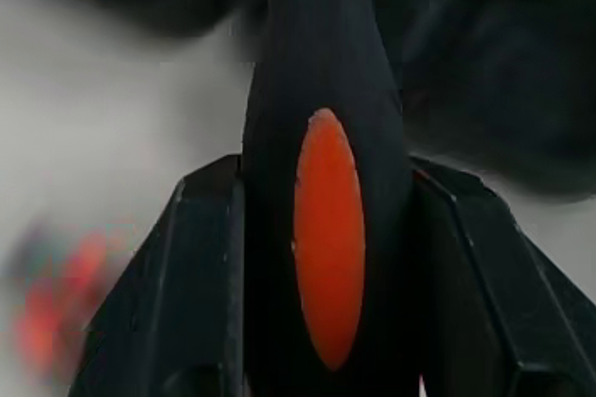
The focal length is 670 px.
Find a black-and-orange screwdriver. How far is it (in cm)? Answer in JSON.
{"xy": [325, 164], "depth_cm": 7.7}
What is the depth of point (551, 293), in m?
0.064
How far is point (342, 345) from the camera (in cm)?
7.5
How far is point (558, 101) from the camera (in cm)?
19.4
